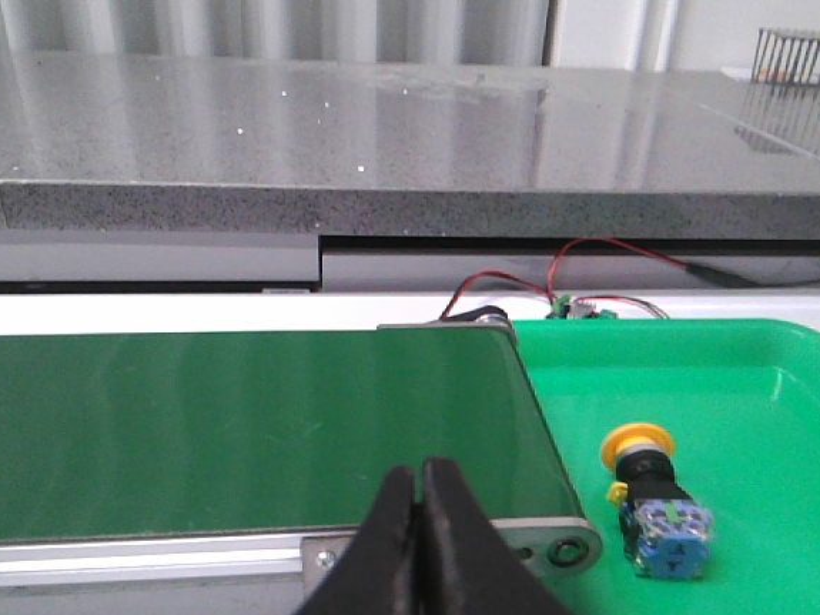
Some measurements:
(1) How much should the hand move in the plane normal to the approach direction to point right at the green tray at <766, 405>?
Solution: 8.6 inches right, 5.3 inches down
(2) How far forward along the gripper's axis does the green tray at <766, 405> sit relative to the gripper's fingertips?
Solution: About 12.2 inches
